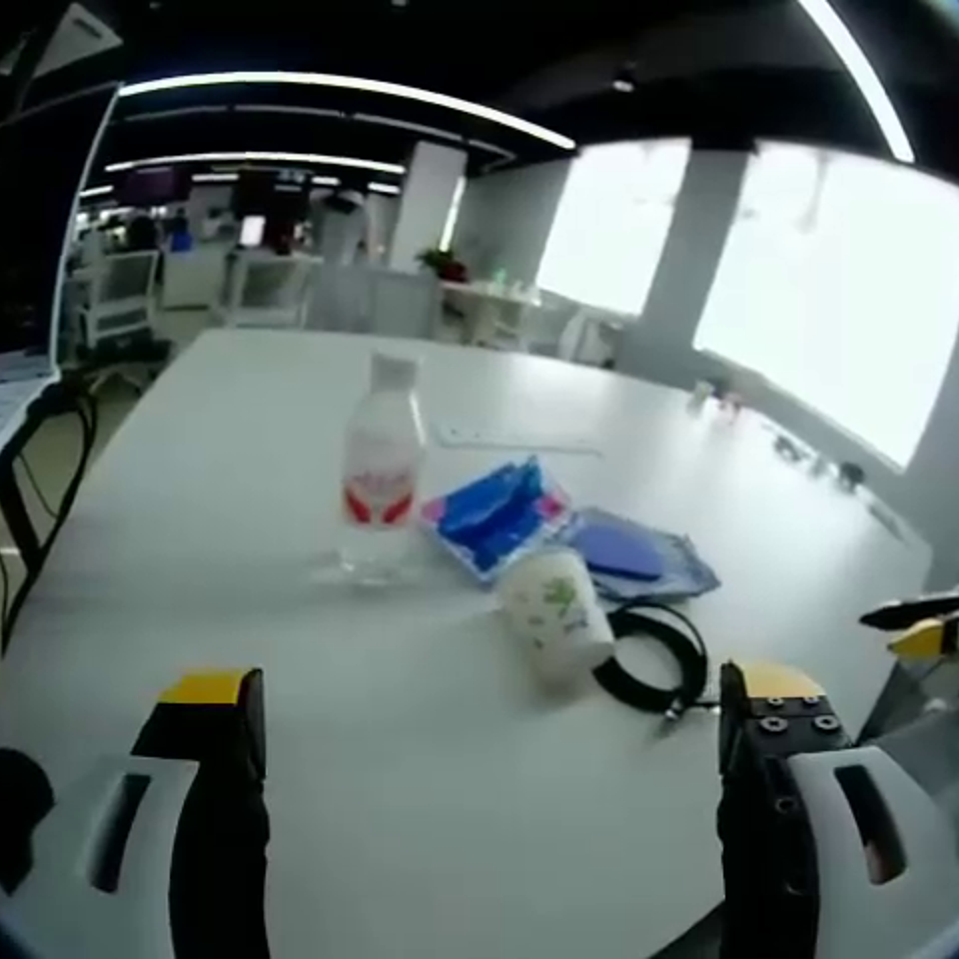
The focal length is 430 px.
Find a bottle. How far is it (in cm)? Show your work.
Pixel: (380, 472)
Opposite edges: (344, 463), (416, 475)
Apparent span = √((416 − 344)² + (475 − 463)²) = 73 px
Physical span ≈ 4.9 cm
Depth = focal length × physical span / apparent span = 430 × 4.9 / 73 = 28.9 cm
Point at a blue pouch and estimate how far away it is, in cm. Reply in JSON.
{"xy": [498, 514], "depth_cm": 38.4}
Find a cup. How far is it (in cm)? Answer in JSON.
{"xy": [554, 606], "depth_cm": 27.4}
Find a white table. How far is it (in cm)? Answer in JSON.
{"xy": [398, 800], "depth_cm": 18.4}
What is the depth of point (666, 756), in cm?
23.5
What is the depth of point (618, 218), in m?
3.159
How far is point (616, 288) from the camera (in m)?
3.303
